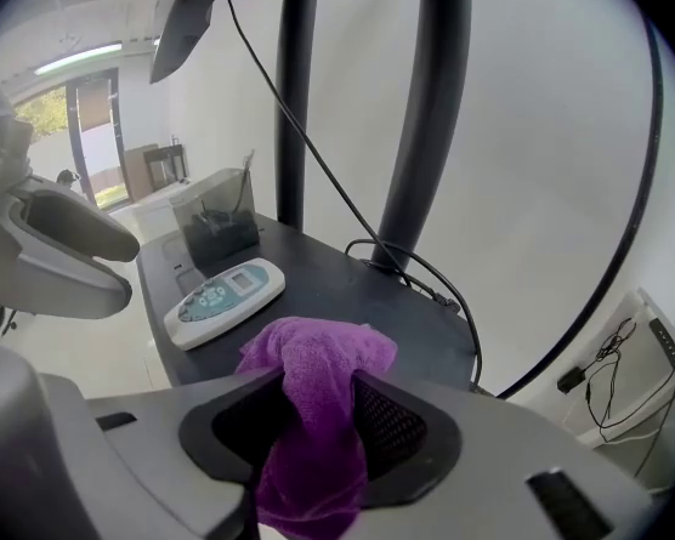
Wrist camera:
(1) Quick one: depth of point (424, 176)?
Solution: 154 mm.
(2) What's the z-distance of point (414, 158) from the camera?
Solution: 151 mm.
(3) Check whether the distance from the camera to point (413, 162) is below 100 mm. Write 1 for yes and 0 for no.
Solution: 0
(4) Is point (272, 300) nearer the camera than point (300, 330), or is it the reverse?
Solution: Point (300, 330).
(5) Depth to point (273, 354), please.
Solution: 105 mm.
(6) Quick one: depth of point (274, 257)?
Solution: 227 mm.
